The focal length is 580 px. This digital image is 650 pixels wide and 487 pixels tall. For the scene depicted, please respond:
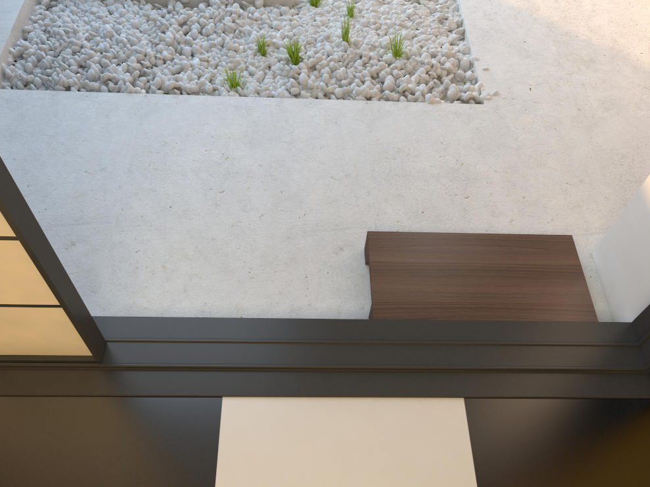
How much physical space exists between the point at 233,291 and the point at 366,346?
515 millimetres

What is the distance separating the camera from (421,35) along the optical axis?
9.39 ft

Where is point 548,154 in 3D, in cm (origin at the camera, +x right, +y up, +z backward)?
(90, 35, -238)

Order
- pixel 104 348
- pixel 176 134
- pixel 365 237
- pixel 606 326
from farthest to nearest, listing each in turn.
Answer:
pixel 176 134
pixel 365 237
pixel 606 326
pixel 104 348

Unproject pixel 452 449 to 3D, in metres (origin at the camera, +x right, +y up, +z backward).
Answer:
(0.33, -0.54, -1.49)

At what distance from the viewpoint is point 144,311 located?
185 centimetres

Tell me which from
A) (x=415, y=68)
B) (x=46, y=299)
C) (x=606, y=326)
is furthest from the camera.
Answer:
(x=415, y=68)

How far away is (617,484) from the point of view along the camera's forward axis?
146 centimetres

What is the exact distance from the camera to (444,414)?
1550mm

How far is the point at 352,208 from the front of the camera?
216 centimetres

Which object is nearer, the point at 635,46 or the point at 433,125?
the point at 433,125

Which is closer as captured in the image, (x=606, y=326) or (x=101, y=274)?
(x=606, y=326)

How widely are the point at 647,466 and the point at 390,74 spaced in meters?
1.86

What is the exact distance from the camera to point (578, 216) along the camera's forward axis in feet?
7.18

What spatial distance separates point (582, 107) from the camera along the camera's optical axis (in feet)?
8.42

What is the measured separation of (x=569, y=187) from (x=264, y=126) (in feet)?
4.00

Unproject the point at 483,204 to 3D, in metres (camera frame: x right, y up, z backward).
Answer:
(0.59, 0.15, -2.20)

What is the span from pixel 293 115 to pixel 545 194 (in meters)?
1.05

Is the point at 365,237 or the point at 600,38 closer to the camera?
the point at 365,237

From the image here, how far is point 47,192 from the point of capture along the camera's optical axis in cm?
213

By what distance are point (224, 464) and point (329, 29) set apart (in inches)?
84.0

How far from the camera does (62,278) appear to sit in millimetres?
1313

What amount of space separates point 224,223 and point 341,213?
42 centimetres
